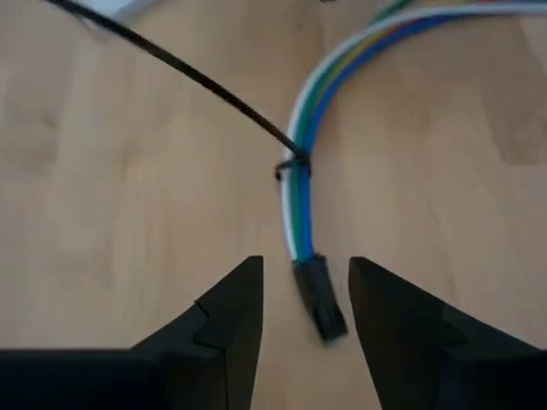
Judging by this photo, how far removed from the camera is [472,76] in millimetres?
223

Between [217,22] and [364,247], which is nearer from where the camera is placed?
[364,247]

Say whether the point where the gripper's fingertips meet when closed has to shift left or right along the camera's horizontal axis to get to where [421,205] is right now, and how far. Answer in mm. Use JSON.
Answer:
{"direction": "right", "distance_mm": 65}

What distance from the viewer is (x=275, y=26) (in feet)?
0.826

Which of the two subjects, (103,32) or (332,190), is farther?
(103,32)

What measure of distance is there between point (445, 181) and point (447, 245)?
3.7 centimetres

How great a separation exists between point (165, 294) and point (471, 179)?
170 millimetres

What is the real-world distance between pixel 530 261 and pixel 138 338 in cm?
19.3

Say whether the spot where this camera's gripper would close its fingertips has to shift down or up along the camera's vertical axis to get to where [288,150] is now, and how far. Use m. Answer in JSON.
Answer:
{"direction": "up", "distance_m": 0.051}

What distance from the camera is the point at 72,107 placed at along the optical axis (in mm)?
238

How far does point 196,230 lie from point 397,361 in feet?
0.467

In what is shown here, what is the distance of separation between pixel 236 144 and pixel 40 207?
0.118m

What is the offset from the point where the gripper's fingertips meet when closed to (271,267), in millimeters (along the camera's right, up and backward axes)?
(-12, -12, -78)

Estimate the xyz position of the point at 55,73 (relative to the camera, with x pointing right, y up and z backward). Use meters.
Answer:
(-0.148, 0.089, -0.251)

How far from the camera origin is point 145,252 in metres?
0.196

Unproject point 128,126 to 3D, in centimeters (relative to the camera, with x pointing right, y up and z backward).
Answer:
(-9.0, 4.8, -22.9)

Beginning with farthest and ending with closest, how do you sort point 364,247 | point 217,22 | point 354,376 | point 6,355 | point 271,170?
point 217,22
point 271,170
point 364,247
point 354,376
point 6,355

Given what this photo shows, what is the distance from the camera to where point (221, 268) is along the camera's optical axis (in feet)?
0.622

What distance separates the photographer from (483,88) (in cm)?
21.9

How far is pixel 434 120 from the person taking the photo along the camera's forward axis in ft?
0.699

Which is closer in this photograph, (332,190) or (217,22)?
(332,190)

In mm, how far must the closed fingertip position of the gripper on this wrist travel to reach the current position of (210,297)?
40

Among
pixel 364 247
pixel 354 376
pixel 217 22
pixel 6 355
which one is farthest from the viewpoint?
pixel 217 22

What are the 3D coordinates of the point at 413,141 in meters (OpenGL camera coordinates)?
(0.080, 0.036, -0.209)

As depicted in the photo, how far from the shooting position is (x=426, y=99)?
0.219 m

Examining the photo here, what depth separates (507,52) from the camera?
0.228 meters

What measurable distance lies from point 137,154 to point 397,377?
19.2cm
